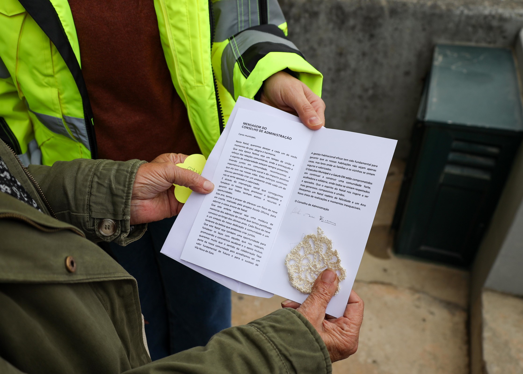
Question: How far is the cream crochet doily @ (312,261) away from the yellow paper heart tag @ (189,165)? A rough figure will do. Tell me briefly.
Answer: About 19 centimetres, straight-line.

Question: I'd like to know the distance between the dark blue jeans @ (172,295) and the printed letter page @ (331,206). A rough figure will do. Tell me briefly.
Answer: Around 36 centimetres.

Question: The printed letter page @ (331,206) — real length? A rough figure will do. Answer in a sentence.
Answer: I'd guess 20 centimetres.

Question: How wide is the printed letter page @ (331,206) from the gripper's point of view? A rough figure will do. Answer in a sentence.
Answer: My estimate is 9 centimetres.

